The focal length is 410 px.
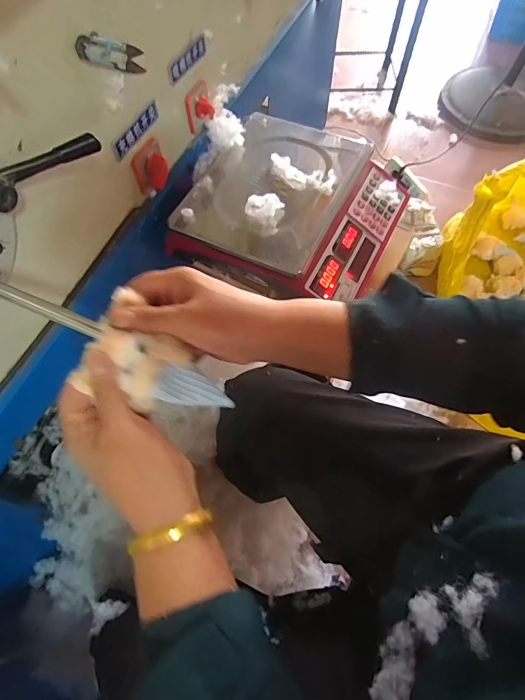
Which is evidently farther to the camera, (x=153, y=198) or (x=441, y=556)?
(x=153, y=198)

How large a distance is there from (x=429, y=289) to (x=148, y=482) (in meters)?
1.171

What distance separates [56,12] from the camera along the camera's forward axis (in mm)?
394

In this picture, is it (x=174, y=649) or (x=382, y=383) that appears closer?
(x=174, y=649)

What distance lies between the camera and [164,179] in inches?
24.09

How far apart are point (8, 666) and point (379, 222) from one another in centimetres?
97.2

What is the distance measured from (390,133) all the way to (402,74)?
11.27 inches

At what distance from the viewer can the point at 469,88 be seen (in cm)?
155.3

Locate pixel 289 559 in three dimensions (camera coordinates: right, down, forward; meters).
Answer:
(0.051, 0.397, 0.778)

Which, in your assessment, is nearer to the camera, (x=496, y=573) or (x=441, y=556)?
(x=496, y=573)

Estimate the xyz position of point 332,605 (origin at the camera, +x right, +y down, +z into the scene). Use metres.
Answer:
(0.074, 0.270, 0.434)

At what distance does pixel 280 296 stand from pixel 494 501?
45.6 cm

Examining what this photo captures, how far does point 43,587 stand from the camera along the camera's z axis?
0.701 m

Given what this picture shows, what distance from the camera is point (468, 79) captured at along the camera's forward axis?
1554 millimetres

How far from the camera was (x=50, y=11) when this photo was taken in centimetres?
38.8

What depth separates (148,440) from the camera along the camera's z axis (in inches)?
10.65

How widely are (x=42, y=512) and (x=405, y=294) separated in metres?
0.617

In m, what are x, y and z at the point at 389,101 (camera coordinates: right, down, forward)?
(0.468, -0.920, 1.522)

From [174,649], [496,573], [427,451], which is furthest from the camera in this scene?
[427,451]

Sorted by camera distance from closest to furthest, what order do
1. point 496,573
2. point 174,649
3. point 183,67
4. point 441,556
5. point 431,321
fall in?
point 496,573 → point 174,649 → point 441,556 → point 431,321 → point 183,67

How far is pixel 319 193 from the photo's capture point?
0.643 m

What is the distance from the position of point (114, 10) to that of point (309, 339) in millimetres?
442

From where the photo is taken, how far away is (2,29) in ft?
1.177
